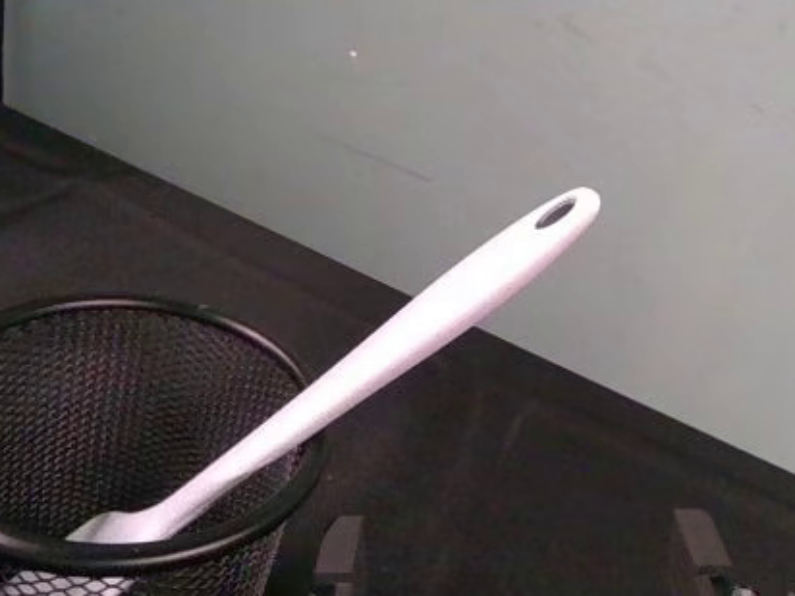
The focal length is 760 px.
[request] wondering how long the handle at 502,265 is
[reply] 13.2 centimeters.
[request] Estimate the distance from the camera to the handle at 502,265.
[reply] 16.6 centimeters.
